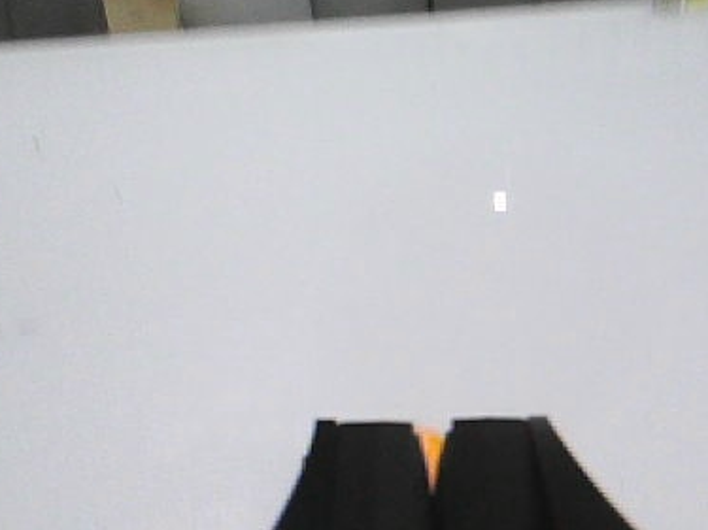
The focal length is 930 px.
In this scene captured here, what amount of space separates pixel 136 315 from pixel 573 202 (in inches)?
10.78

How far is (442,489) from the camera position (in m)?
0.101

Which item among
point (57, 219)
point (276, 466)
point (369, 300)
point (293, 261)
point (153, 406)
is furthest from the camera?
point (57, 219)

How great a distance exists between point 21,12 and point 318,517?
109.7 centimetres

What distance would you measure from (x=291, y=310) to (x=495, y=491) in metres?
0.437

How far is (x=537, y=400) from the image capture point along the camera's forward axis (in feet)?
1.515

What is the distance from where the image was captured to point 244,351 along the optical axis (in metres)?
0.514

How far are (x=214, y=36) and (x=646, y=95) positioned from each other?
37.6cm

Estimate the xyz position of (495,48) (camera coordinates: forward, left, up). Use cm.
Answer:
(75.3, -11.6, 17.8)

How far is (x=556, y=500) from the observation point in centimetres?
9.5

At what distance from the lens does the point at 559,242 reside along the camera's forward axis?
0.553 m

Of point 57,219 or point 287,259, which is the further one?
point 57,219

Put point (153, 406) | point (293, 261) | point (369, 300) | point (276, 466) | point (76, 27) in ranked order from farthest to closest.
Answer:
point (76, 27) > point (293, 261) > point (369, 300) > point (153, 406) > point (276, 466)

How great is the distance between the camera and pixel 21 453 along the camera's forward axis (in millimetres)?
477

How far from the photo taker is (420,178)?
24.41 inches

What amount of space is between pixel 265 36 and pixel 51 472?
1.511 feet

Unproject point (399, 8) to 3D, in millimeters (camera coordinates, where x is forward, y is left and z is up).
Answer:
(979, -48, 273)

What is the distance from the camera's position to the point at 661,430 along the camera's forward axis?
44.0 centimetres

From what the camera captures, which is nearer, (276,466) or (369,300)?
(276,466)

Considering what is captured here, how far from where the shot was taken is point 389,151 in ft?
2.126

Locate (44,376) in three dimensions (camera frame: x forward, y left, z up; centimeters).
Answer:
(51.8, 16.6, -6.0)

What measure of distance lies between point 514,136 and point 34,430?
0.360 meters

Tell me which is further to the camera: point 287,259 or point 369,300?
point 287,259
